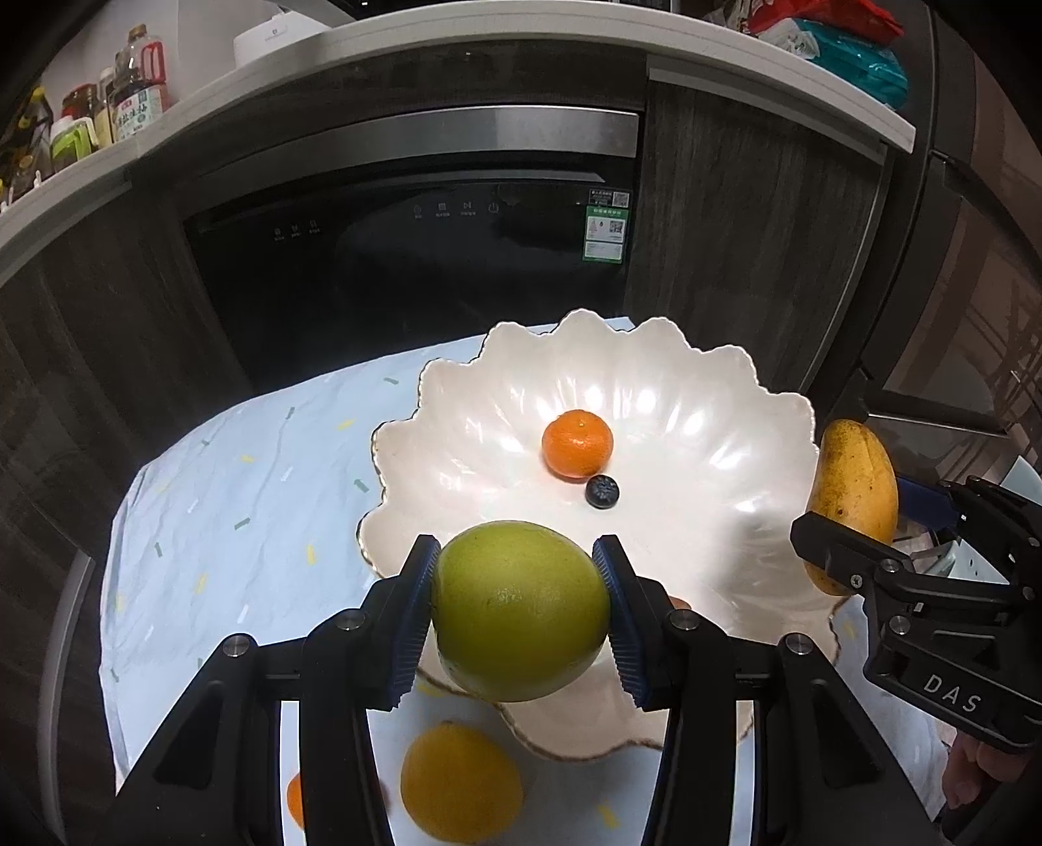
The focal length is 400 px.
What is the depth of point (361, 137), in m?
0.302
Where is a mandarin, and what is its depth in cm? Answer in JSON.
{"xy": [577, 444], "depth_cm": 24.5}
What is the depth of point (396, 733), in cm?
16.4
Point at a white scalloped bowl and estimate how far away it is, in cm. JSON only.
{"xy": [456, 449], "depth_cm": 25.4}
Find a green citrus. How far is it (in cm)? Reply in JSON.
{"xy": [521, 605], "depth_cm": 7.7}
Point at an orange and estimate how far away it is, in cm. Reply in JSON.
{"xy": [459, 781], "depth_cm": 11.5}
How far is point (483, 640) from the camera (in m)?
0.075
